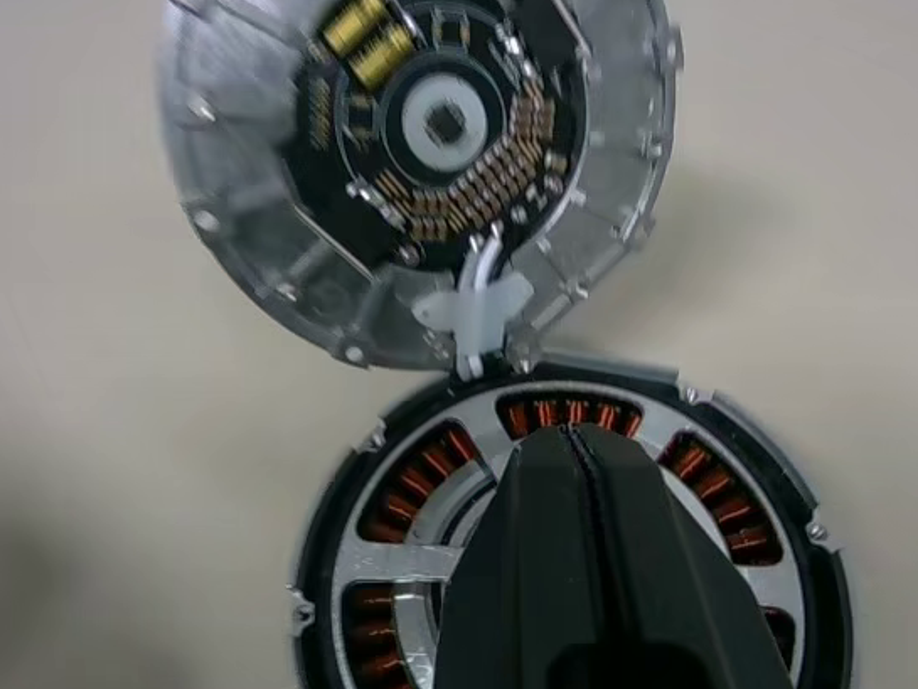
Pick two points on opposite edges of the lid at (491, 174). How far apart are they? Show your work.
Physical size ≈ 8.5 cm
Edge pixels: (176, 174), (662, 174)
Apparent size = 662 − 176 = 486 px
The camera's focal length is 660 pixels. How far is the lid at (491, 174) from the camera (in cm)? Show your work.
Distance = focal length × physical size ÷ apparent size = 660 × 8.5 ÷ 486 = 11.5 cm
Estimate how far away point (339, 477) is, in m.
0.113
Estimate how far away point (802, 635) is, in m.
0.108
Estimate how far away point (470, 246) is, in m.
0.120
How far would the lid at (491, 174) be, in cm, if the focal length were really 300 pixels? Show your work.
Distance = focal length × physical size ÷ apparent size = 300 × 8.5 ÷ 486 = 5.2 cm
